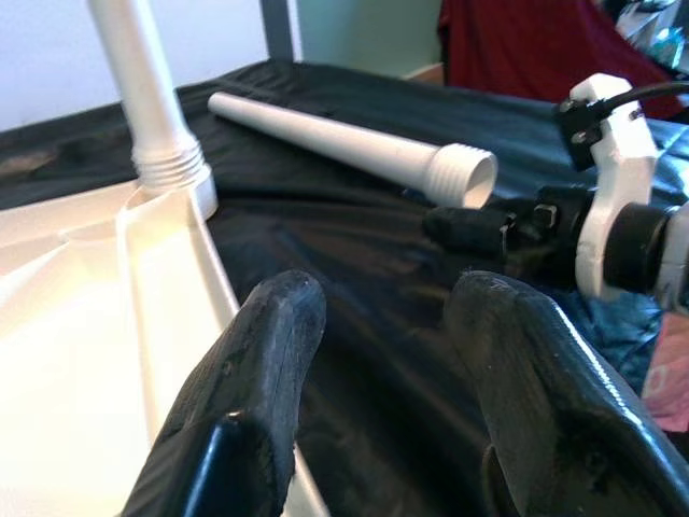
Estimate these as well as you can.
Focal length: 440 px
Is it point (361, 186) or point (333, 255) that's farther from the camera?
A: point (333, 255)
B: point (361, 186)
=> B
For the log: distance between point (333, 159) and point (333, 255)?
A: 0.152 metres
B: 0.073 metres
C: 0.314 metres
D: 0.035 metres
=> A
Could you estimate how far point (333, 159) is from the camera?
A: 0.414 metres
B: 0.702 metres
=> A
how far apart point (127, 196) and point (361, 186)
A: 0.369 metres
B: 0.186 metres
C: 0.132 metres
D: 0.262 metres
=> B
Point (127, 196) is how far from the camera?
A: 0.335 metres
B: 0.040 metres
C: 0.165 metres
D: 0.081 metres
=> A
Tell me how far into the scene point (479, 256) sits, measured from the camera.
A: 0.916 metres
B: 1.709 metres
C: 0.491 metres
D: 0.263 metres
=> D
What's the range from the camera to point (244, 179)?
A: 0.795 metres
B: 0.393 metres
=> B
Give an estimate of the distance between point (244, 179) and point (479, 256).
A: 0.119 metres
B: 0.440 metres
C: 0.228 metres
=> C
